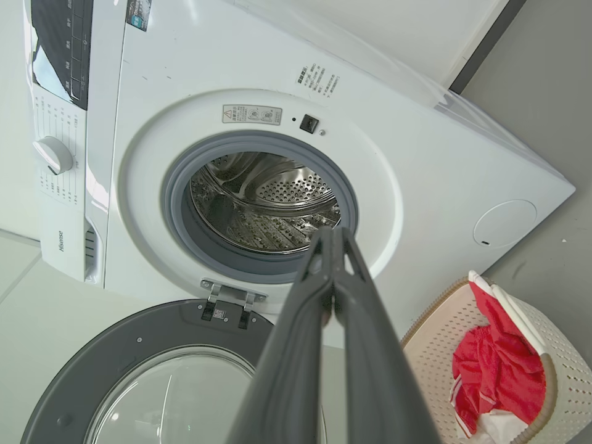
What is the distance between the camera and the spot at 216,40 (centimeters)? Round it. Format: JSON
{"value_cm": 36}
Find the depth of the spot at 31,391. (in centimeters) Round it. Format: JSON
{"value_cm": 83}
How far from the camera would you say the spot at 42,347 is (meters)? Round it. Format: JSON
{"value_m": 0.93}
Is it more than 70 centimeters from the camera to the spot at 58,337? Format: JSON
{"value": true}
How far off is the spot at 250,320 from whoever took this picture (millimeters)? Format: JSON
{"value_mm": 648}
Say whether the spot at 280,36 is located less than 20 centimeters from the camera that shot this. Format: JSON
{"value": false}
